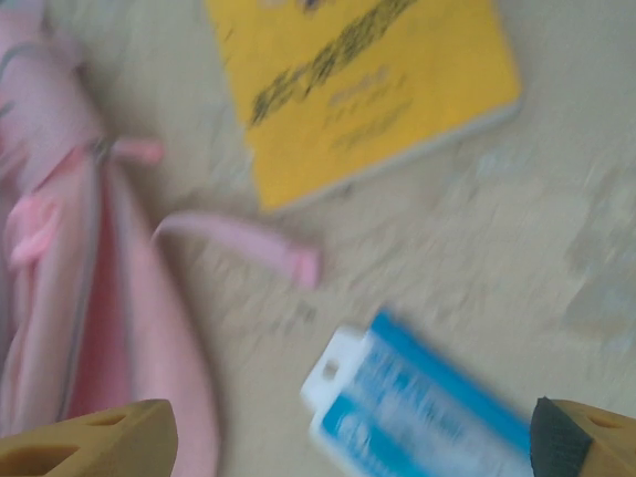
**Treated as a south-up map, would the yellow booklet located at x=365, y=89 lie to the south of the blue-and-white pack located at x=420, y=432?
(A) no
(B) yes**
B

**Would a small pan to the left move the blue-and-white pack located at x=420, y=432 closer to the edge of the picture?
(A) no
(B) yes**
B

